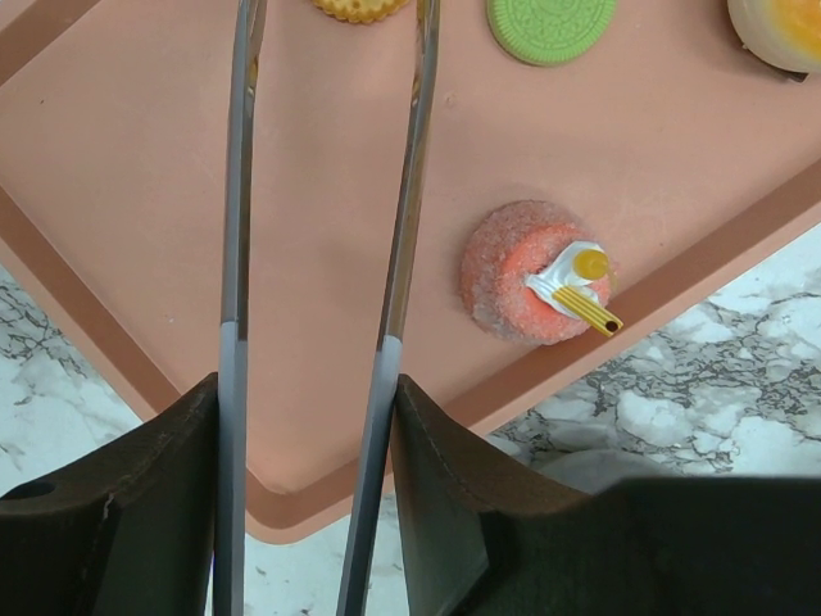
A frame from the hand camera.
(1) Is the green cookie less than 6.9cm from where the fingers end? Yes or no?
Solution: no
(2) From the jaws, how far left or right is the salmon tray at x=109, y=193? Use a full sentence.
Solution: The off-center distance of the salmon tray from the gripper centerline is 8.2cm left.
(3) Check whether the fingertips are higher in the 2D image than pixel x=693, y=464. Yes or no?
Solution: Yes.
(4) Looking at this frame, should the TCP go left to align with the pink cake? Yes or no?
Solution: no
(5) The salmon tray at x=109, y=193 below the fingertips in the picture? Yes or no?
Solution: No.
